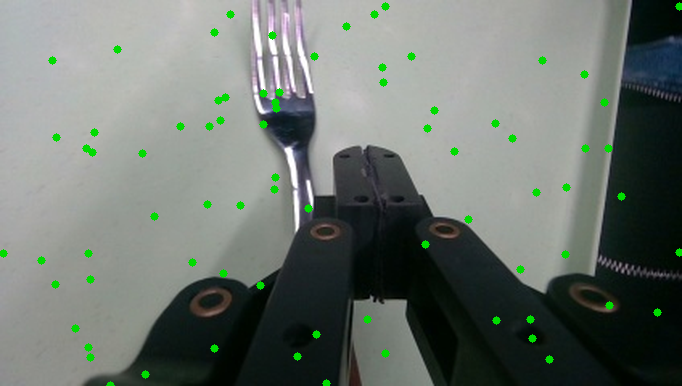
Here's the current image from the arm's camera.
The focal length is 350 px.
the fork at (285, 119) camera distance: 14.5 cm.
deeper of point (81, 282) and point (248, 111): Point (248, 111).
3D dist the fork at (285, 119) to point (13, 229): 9.7 cm.
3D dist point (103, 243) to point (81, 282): 1.3 cm.
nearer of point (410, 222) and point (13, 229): Point (410, 222).
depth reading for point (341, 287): 6.1 cm.
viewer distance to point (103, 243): 11.3 cm.
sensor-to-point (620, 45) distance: 21.5 cm.
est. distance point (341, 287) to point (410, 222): 2.9 cm.
